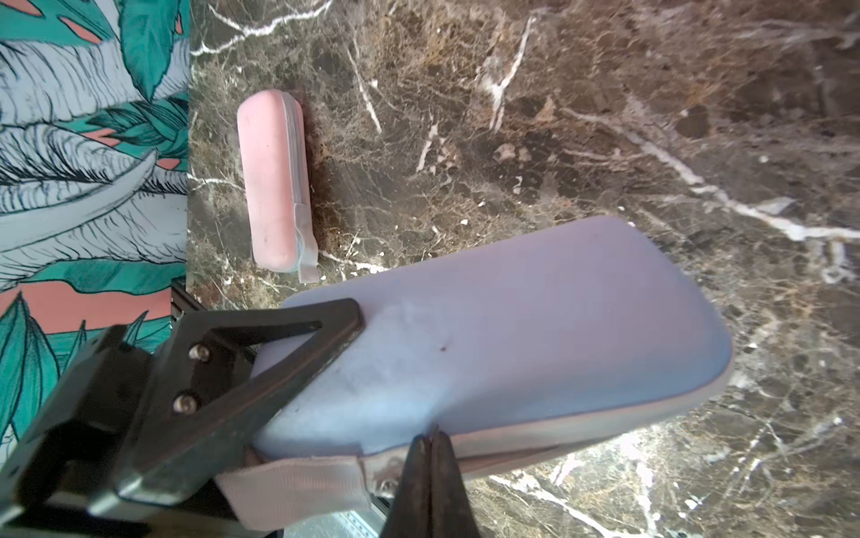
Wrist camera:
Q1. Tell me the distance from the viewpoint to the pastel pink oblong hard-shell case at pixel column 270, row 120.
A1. 12.0 inches

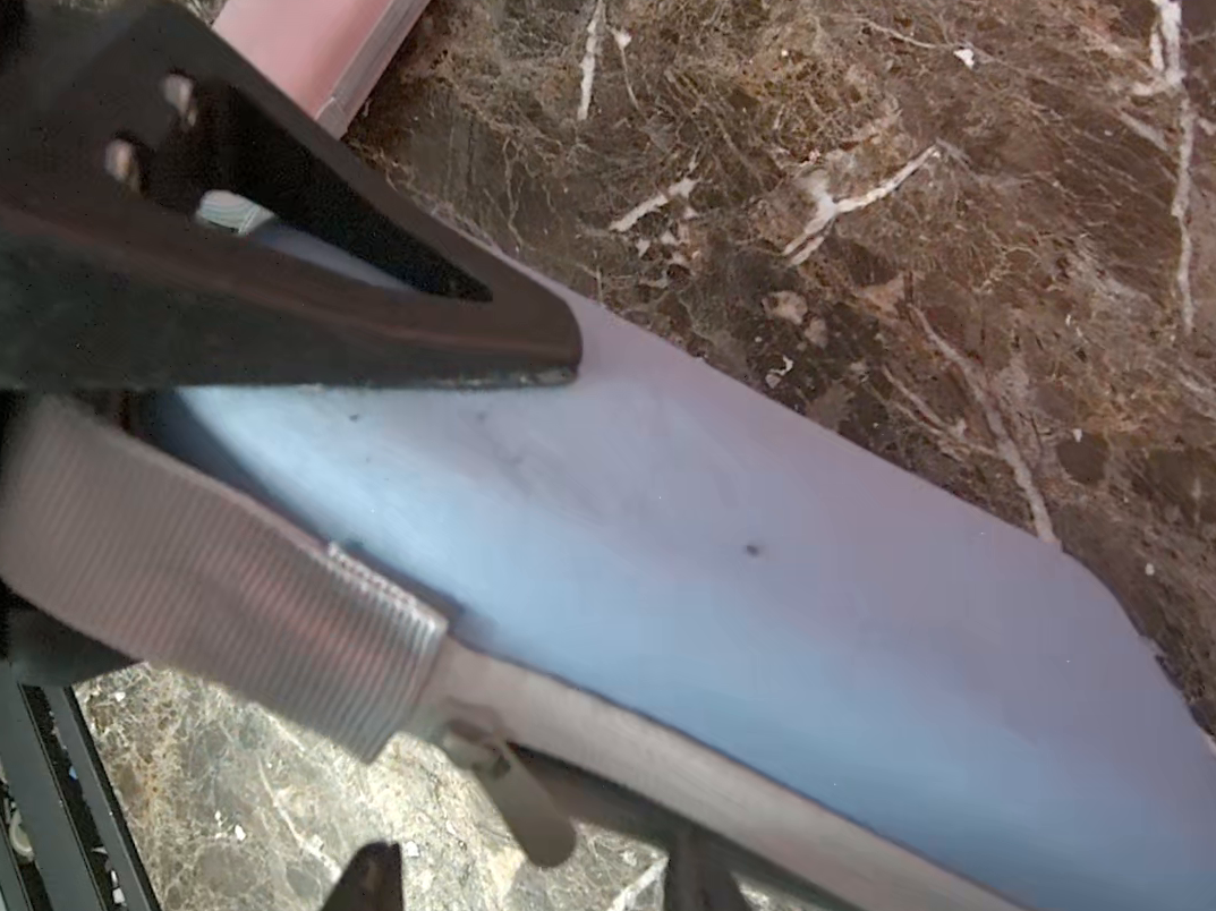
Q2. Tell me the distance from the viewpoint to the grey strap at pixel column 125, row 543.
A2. 3.5 inches

